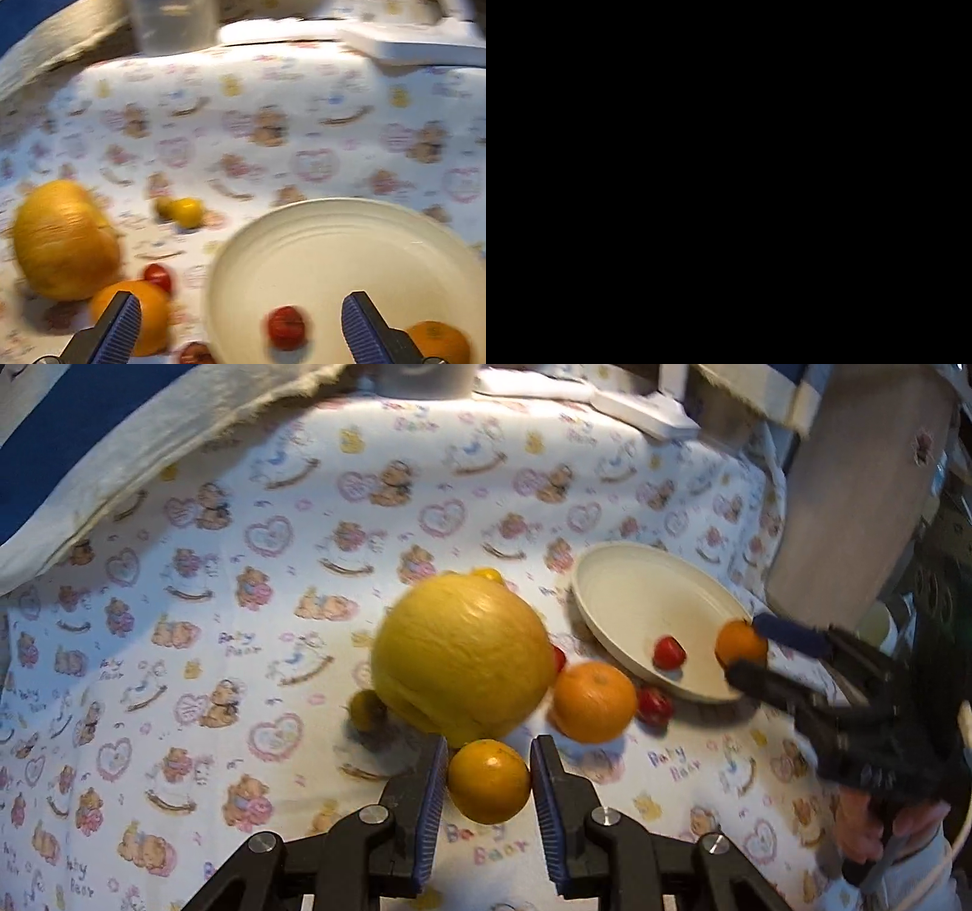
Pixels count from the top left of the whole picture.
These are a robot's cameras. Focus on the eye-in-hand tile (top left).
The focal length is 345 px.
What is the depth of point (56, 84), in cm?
32.0
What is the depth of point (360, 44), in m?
0.225
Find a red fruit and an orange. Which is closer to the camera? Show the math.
Red fruit: pixel (286, 326), depth ≈ 18.2 cm
Orange: pixel (441, 343), depth ≈ 13.6 cm
Depths: 13.6 < 18.2
Answer: orange
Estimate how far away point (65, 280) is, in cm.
19.5
